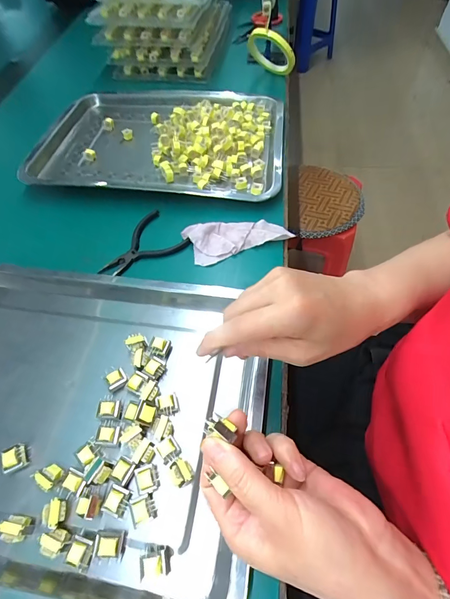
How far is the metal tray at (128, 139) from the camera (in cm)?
53.0
